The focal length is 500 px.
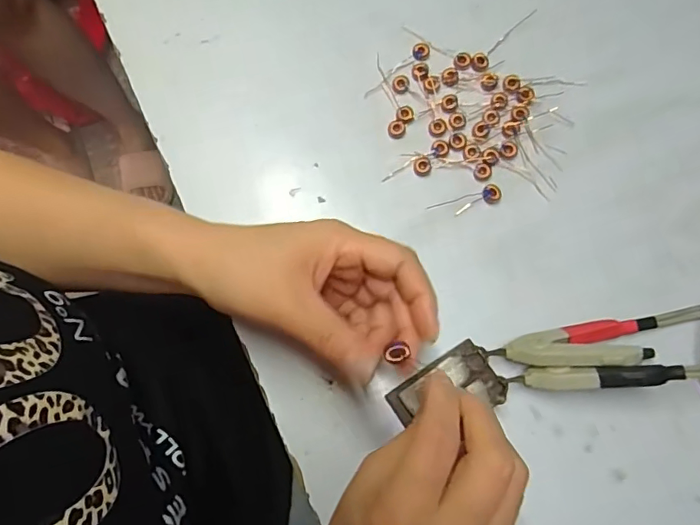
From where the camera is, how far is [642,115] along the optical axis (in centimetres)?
36.7

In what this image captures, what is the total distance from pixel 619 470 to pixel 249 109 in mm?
351

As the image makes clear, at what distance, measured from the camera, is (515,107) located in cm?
36.3

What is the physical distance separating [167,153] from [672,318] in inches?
14.47

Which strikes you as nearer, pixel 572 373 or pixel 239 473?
pixel 572 373

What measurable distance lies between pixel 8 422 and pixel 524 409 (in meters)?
0.271

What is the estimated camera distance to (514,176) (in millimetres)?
351

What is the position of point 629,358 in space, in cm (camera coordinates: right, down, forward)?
(16.3, 5.6, 28.9)

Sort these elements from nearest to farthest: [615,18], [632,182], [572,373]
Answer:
[572,373] → [632,182] → [615,18]

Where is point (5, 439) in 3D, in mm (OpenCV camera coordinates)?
(-122, 63, 176)

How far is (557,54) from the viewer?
1.242ft

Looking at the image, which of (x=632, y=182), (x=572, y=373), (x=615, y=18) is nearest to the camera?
(x=572, y=373)

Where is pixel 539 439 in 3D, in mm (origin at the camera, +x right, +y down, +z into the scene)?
(118, 111, 310)

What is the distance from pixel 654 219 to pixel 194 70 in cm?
35.8

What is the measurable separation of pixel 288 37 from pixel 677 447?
0.396 meters

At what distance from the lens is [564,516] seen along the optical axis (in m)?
0.301

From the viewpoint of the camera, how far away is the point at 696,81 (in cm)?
37.3

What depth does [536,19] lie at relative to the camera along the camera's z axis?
0.386 m

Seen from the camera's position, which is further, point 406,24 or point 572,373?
point 406,24

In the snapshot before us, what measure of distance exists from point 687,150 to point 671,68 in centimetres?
6.8

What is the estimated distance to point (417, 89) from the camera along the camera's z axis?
1.222 feet

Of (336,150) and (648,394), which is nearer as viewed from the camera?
(648,394)

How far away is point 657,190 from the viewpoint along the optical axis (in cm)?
35.0
